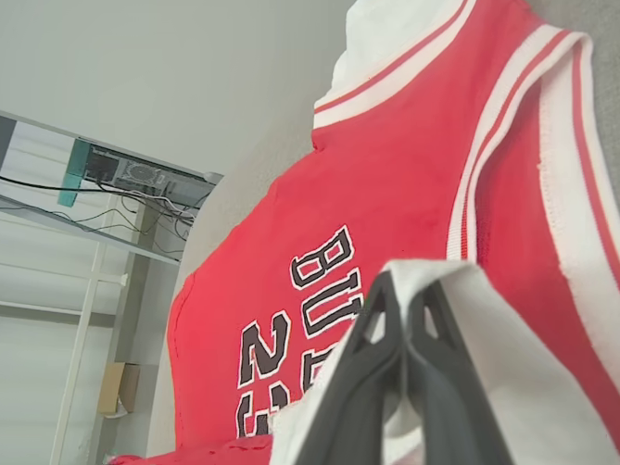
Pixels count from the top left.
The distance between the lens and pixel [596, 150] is 5.2 in.
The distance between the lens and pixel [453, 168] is 7.2 in.
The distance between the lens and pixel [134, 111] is 37.5 in.
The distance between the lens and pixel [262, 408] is 11.1 in.
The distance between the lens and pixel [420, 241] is 7.6 in.
